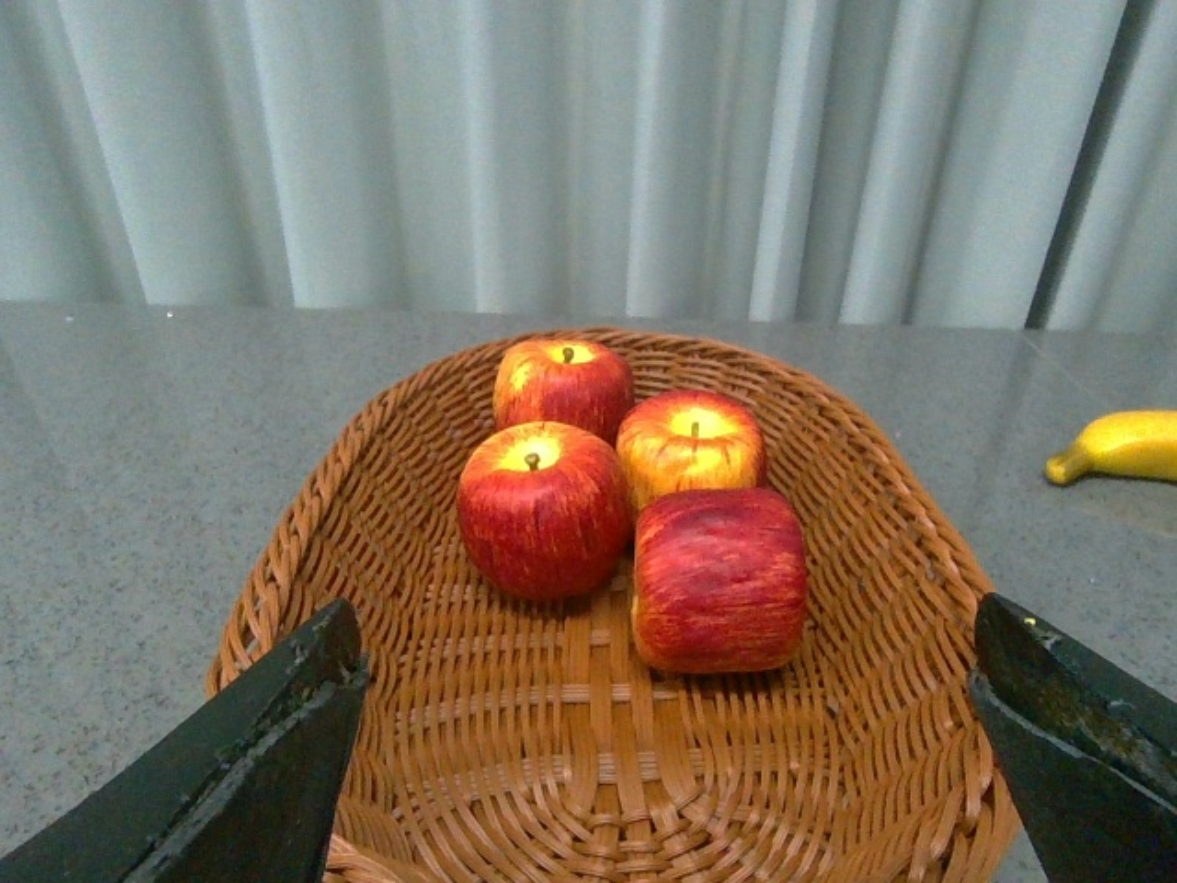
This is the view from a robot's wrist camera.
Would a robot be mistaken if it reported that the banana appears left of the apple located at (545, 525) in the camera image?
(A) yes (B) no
A
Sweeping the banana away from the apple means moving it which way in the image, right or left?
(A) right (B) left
A
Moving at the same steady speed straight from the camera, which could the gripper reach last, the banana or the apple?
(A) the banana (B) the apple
A
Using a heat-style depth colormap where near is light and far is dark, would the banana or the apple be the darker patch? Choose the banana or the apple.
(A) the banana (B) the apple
A
